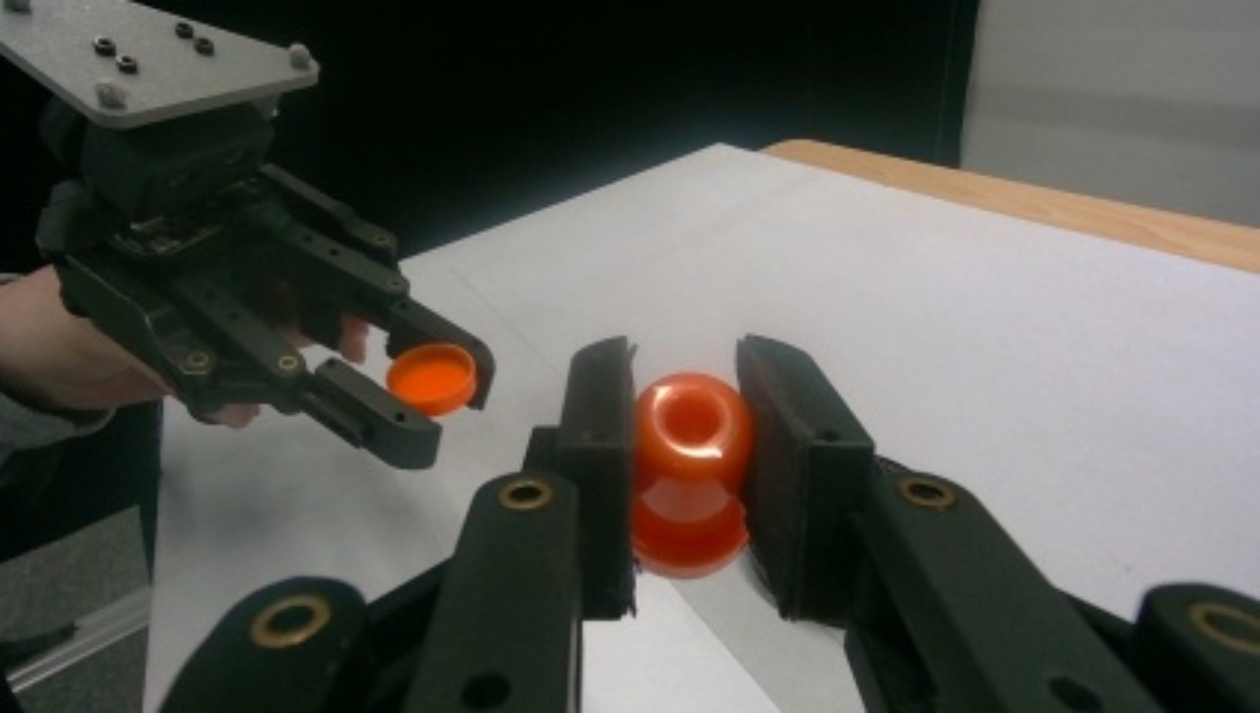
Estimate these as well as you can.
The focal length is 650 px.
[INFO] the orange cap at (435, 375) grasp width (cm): 2.7
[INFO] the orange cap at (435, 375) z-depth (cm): 19.9
